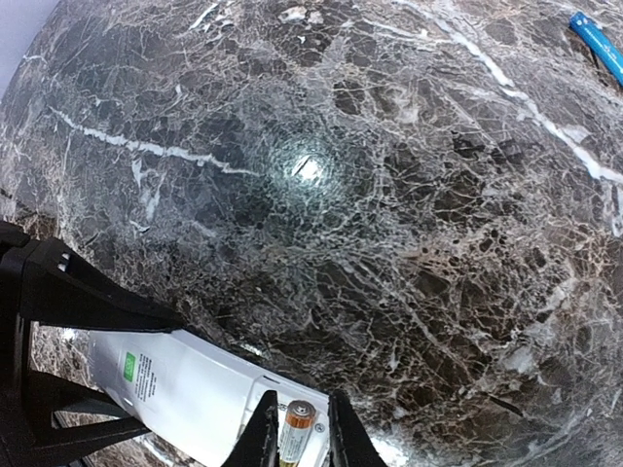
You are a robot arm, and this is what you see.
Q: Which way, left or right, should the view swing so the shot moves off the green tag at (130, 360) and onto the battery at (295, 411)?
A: right
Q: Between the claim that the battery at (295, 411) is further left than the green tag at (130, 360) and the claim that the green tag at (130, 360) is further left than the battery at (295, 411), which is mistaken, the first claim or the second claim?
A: the first claim
